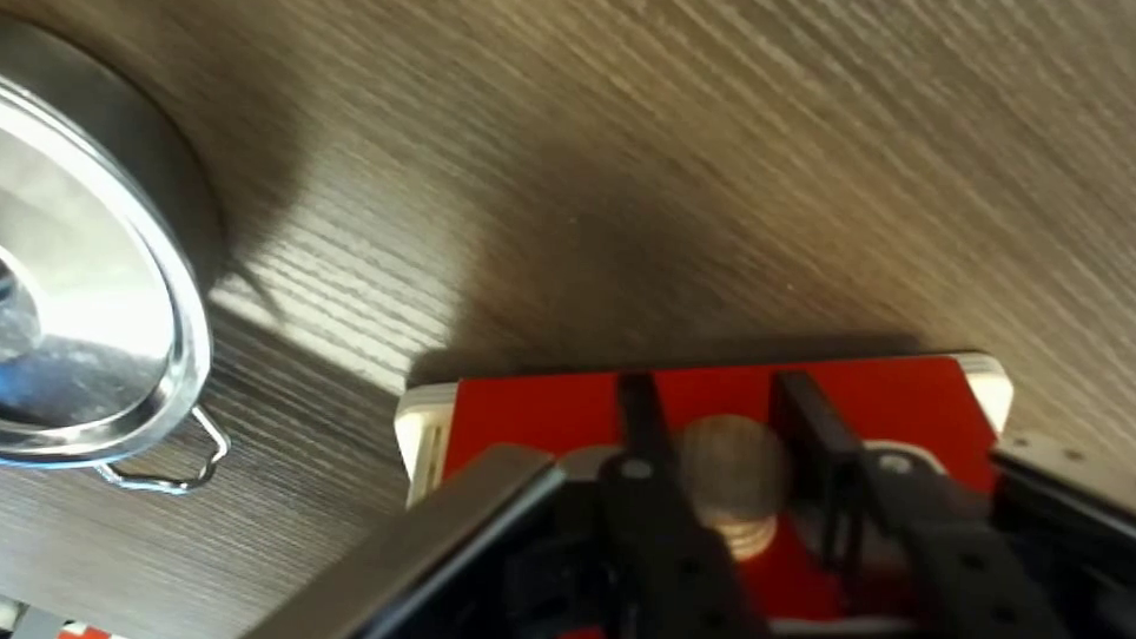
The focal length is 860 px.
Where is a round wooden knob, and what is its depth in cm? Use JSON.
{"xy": [733, 467], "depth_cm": 17.0}
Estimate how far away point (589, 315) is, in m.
0.21
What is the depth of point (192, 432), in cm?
24.0
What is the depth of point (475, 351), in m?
0.22
